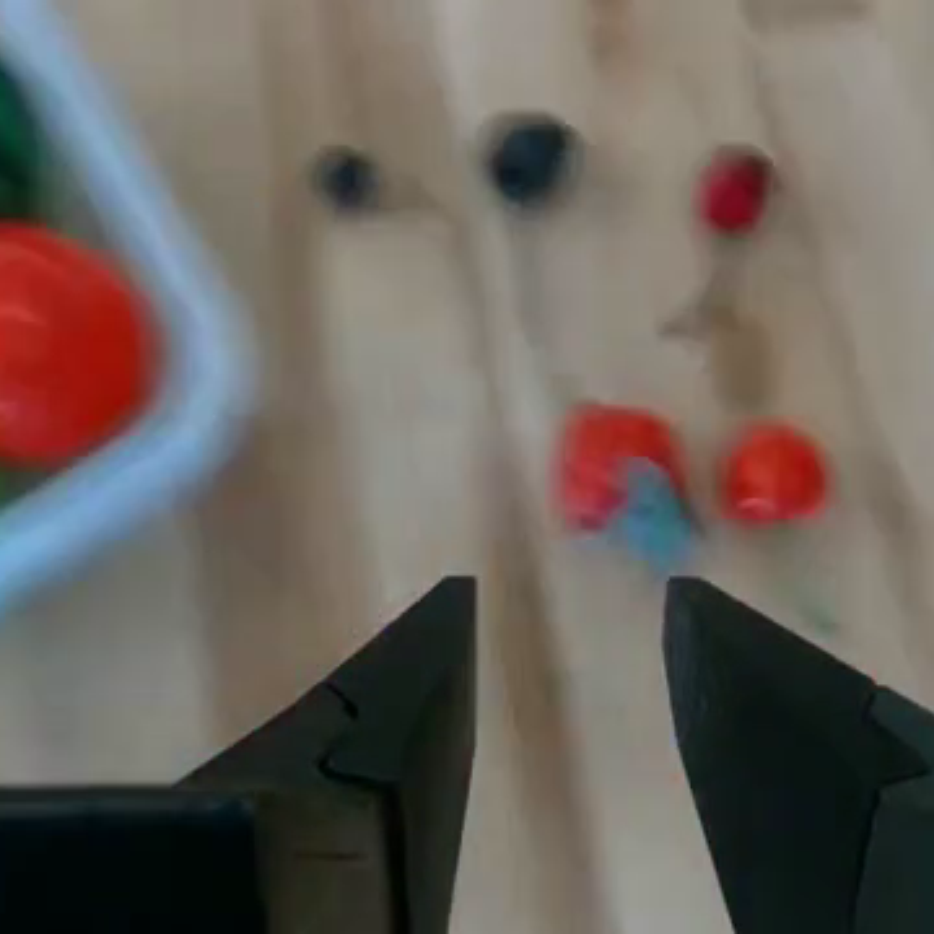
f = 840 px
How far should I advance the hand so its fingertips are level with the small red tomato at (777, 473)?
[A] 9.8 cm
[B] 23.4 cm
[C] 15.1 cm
[A] 9.8 cm

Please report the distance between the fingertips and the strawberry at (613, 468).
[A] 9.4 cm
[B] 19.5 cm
[A] 9.4 cm

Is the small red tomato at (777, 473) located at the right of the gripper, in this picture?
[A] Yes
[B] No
[A] Yes

